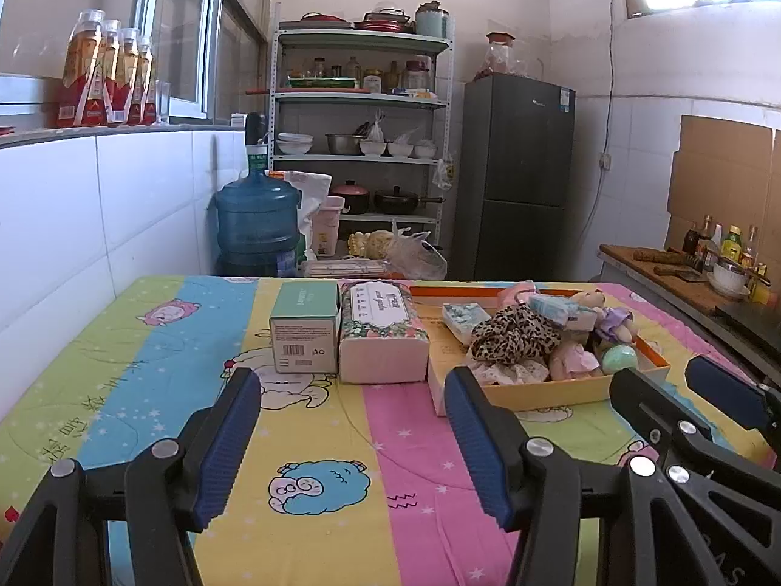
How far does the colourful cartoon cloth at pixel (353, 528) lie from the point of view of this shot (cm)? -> 20.6 cm or so.
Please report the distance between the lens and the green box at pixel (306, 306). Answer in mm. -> Roughly 365 mm.
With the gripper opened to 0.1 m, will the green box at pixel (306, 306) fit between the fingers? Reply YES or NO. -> YES
